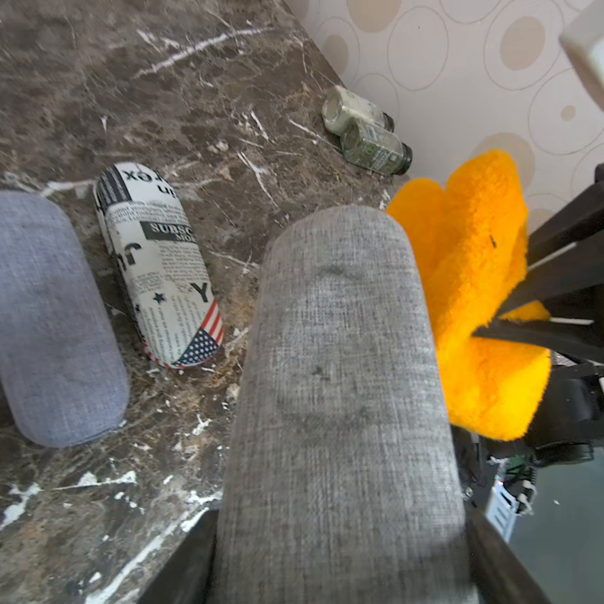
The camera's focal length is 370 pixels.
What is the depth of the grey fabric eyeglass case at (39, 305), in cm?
22.5
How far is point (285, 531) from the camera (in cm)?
7.9
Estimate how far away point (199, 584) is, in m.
0.075
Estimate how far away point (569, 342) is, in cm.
17.4
